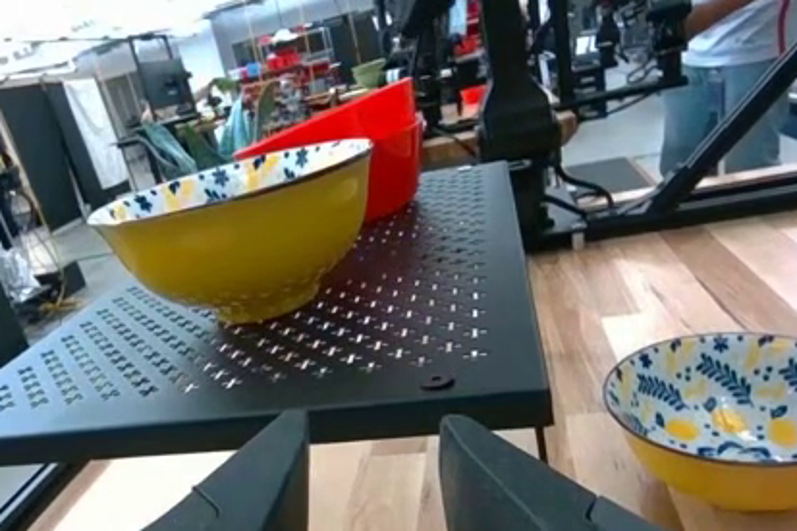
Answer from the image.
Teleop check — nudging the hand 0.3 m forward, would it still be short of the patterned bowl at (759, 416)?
No
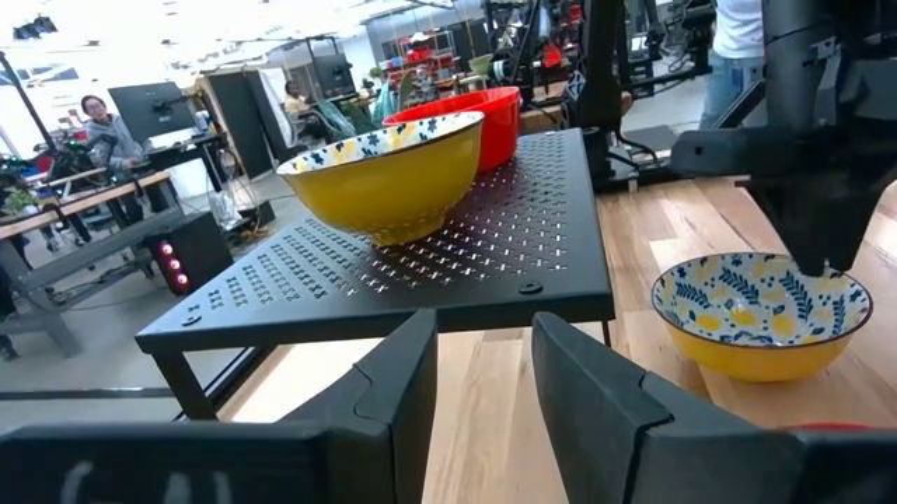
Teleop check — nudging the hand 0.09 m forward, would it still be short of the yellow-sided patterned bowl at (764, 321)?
Yes
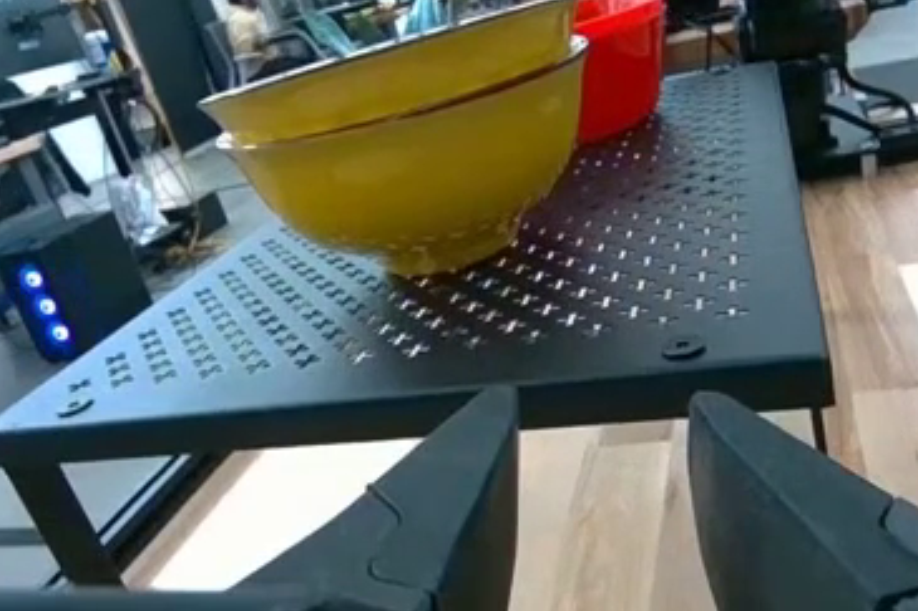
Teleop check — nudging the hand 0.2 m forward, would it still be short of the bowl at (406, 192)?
No
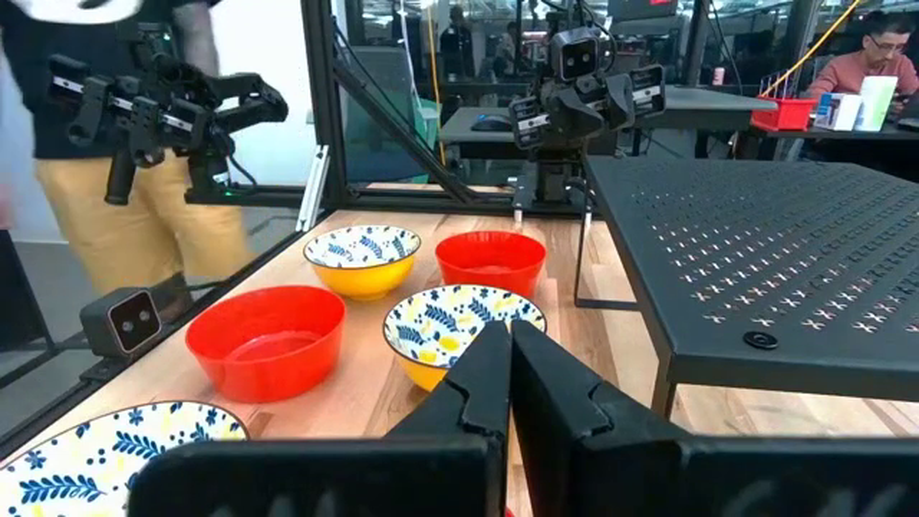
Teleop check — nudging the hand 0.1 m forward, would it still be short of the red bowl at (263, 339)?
Yes
